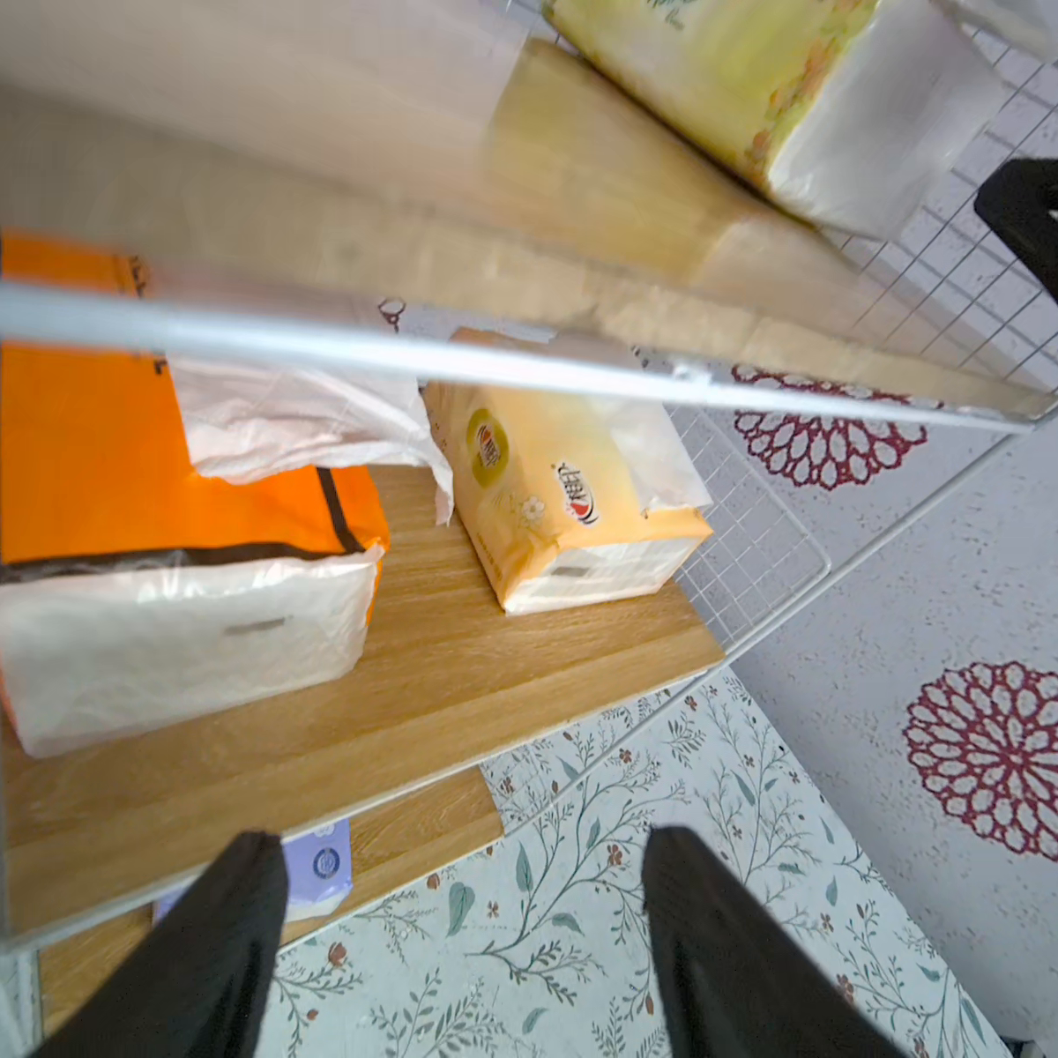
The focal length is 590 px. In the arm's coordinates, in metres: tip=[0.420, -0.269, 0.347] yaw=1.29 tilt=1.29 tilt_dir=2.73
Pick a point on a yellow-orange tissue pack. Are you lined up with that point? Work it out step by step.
Yellow-orange tissue pack: pixel (569, 545)
Going straight down, the gripper lands: below the picture
Offset right in the picture ~ 0.057 m
Offset up in the picture ~ 0.121 m
Picture right, in the arm's axes = (cos(yaw), sin(yaw)) = (cos(1.29), sin(1.29)) = (0.277, 0.961)
Picture up, in the arm's axes = (-sin(yaw), cos(yaw)) = (-0.961, 0.277)
Move = offset right * picture right + offset up * picture up = 0.057 * (0.277, 0.961) + 0.121 * (-0.961, 0.277) = (-0.100, 0.088) m
Goal = tip + move = (0.420, -0.269) + (-0.100, 0.088) = (0.320, -0.181) m
Distance to move = sqrt((-0.100)**2 + 0.088**2) = 0.133 m
Lined up (within 0.02 m)? 0.133 >= 0.02, so no
